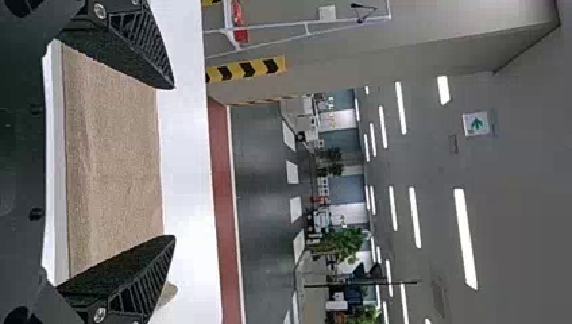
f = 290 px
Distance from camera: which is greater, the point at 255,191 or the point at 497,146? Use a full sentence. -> Seen from the camera, of the point at 255,191 and the point at 497,146 the further one is the point at 255,191.
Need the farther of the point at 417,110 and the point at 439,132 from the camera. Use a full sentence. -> Of the point at 417,110 and the point at 439,132, the one farther from the camera is the point at 417,110.
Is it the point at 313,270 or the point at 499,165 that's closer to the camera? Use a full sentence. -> The point at 313,270 and the point at 499,165 differ in depth, and the closer of them is the point at 499,165.
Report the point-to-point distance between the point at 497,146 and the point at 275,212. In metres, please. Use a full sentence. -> In the real scene, the point at 497,146 and the point at 275,212 are separated by 3.5 m, point to point.
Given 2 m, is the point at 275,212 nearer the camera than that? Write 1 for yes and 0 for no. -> 0
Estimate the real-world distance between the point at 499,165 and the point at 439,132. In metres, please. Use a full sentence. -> A straight line from the point at 499,165 to the point at 439,132 would be 1.6 m long.
